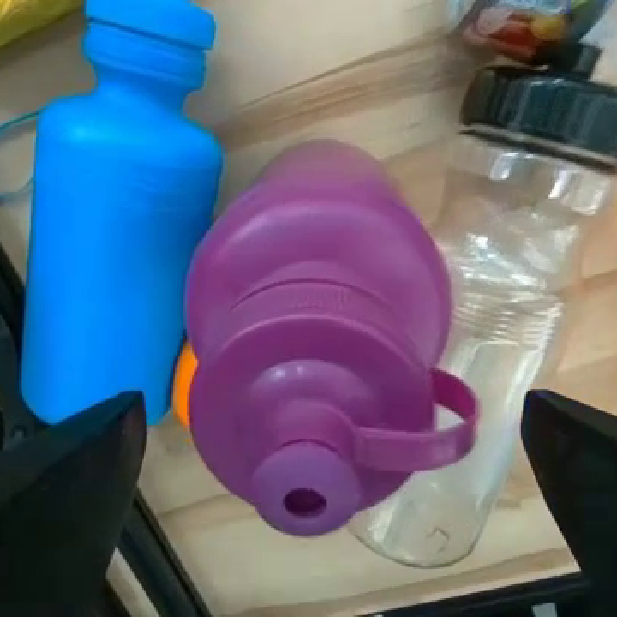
> A bar sliding in from the left side of the image would reach which one last, the blue bottle at (103, 225) or the purple bottle at (317, 345)?
the purple bottle
> Working up from the photo's lower edge, would the blue bottle at (103, 225) be met sooner than the purple bottle at (317, 345)?
no
> If someone looks at this photo as it is, which side, right or left, should they search for the blue bottle at (103, 225)?
left
